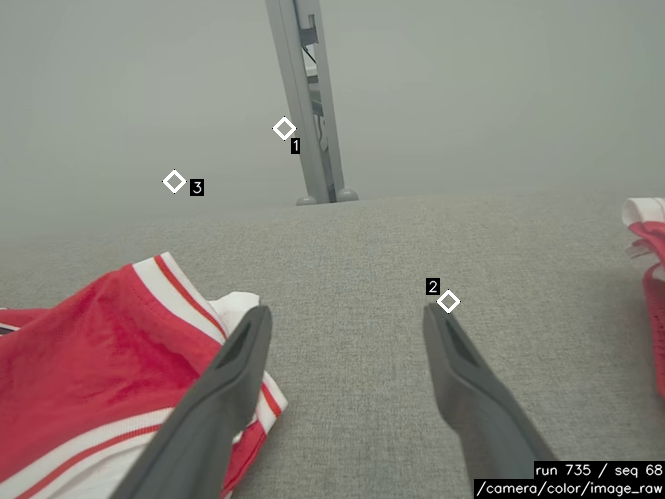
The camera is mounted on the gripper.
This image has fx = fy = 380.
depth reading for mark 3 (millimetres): 686
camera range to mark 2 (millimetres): 222
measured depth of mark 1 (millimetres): 624
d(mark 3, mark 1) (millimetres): 223
